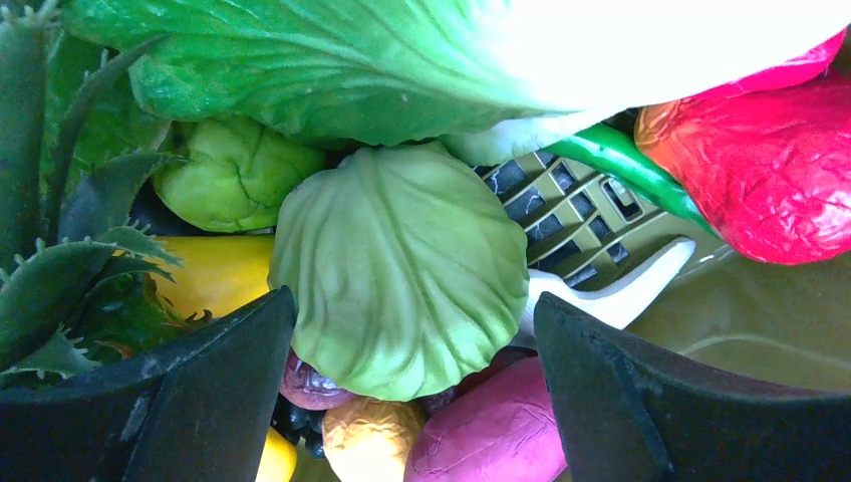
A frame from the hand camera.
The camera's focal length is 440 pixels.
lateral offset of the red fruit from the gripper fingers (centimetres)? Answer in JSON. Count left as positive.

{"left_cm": -10.6}

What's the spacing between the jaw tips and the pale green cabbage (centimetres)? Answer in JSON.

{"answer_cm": 1.8}

